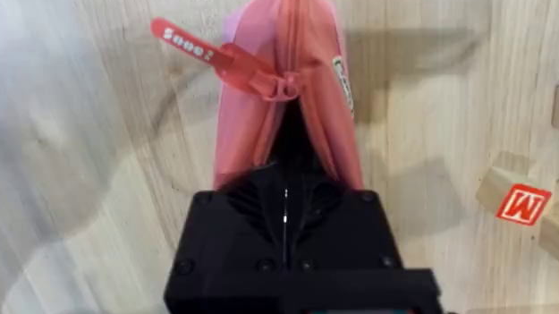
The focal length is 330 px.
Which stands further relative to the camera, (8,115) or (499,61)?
(8,115)

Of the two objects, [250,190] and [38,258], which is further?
[38,258]

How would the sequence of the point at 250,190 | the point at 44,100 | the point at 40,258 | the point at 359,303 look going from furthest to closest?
1. the point at 40,258
2. the point at 44,100
3. the point at 250,190
4. the point at 359,303

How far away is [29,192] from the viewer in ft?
0.930

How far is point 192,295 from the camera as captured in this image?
0.402ft

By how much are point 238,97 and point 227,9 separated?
85 millimetres

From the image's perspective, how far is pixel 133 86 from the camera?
246 millimetres

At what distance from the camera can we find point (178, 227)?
289mm

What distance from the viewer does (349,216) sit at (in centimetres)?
15.5

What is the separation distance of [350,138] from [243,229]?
7.3cm

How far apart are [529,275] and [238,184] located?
11.20 inches

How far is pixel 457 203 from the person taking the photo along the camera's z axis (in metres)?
0.268

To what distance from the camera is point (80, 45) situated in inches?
9.34

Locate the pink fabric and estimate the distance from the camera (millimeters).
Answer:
(297, 76), 164 millimeters

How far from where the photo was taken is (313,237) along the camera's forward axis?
0.144 meters

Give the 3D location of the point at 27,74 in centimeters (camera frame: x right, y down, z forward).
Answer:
(-19.0, -6.2, 24.7)

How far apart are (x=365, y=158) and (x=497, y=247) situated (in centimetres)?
14.5

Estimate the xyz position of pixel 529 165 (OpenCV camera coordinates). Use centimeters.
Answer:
(19.5, 0.6, 25.3)
